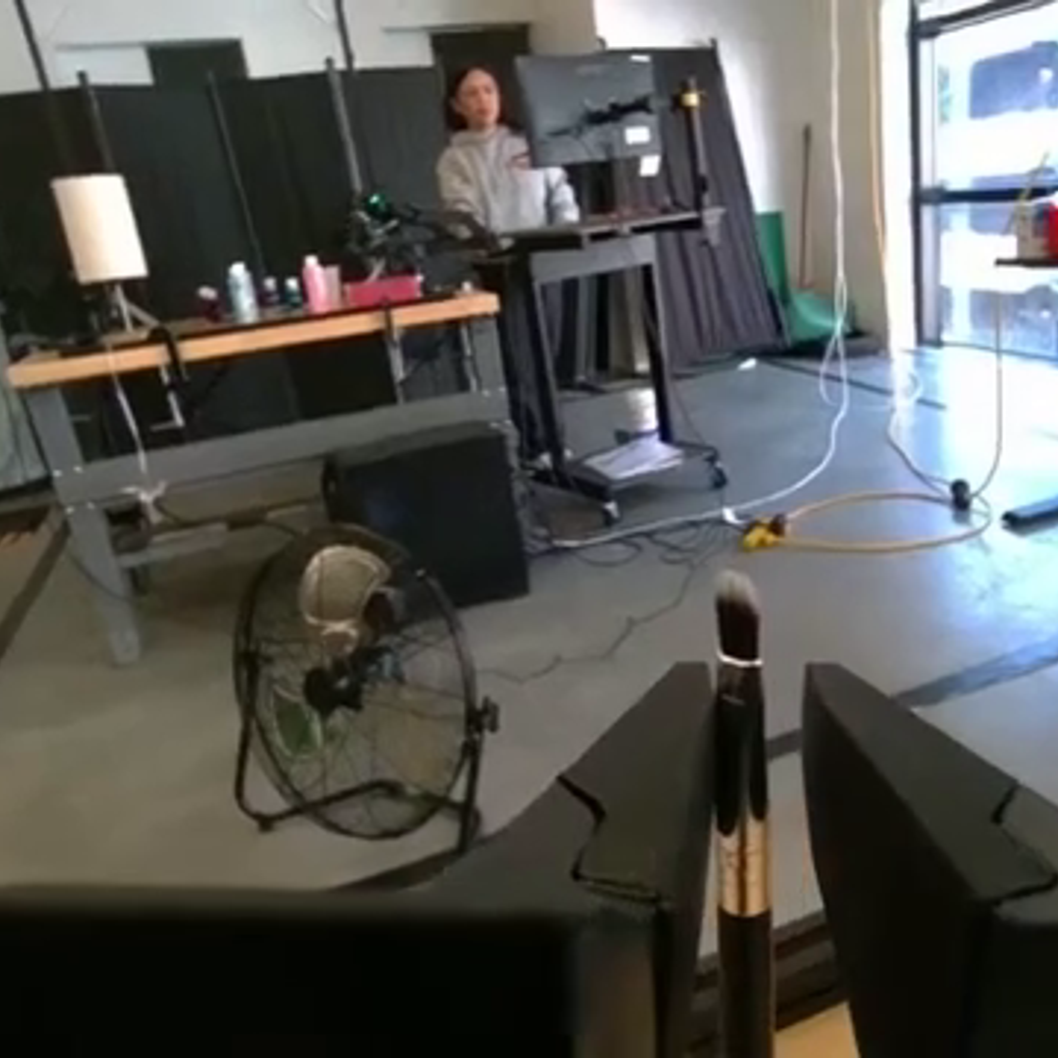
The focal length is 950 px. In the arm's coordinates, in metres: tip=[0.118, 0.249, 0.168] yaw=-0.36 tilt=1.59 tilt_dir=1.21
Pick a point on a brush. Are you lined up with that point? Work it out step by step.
Brush: at (745, 921)
Spot straight below the gripper: (752, 704)
Error right in the image: about -0.003 m
Error up in the image: about -0.012 m
Image right, in the arm's axes = (cos(yaw), sin(yaw)) = (cos(-0.36), sin(-0.36)) = (0.936, -0.352)
Image up, in the arm's axes = (-sin(yaw), cos(yaw)) = (0.352, 0.936)
Move = error right * image right + error up * image up = -0.003 * (0.936, -0.352) + (-0.012) * (0.352, 0.936) = (-0.007, -0.010) m
New position = tip + move = (0.118, 0.249) + (-0.007, -0.010) = (0.111, 0.239) m
Distance to move = sqrt((-0.007)^2 + (-0.010)^2) = 0.012 m
Lined up (within 0.02 m)? 0.012 < 0.02, so yes
